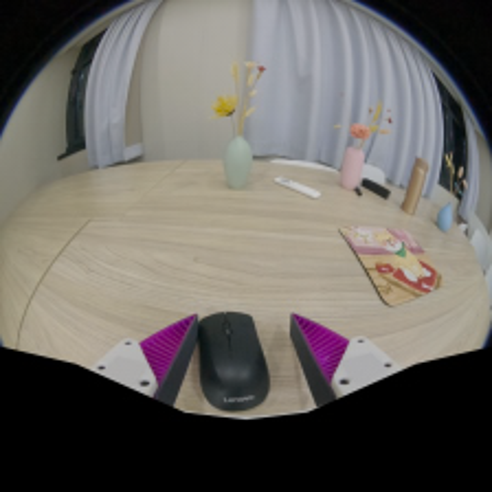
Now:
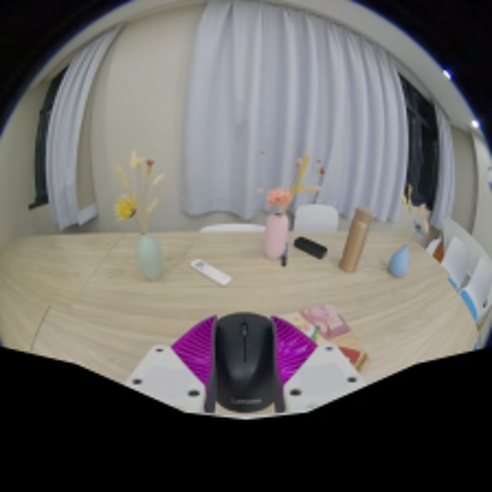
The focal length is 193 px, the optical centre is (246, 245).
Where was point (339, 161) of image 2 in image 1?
[388, 128]
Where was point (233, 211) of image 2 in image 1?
[292, 157]
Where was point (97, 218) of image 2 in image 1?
[143, 157]
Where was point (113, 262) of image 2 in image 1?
[180, 177]
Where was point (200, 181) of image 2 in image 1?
[262, 124]
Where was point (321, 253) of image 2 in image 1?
[386, 195]
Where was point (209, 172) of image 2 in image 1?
[271, 117]
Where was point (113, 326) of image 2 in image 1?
[193, 223]
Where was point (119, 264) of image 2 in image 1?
[189, 178]
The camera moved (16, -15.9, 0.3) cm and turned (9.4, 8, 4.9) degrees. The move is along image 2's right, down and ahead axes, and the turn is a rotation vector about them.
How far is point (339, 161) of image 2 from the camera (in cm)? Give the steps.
Same point in image 1: (388, 128)
Lens distortion: too large to triangulate
Depth by eye ≈ 104.6 cm
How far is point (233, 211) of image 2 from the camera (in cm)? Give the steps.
Same point in image 1: (292, 157)
Lens distortion: too large to triangulate
Depth by eye ≈ 114.9 cm
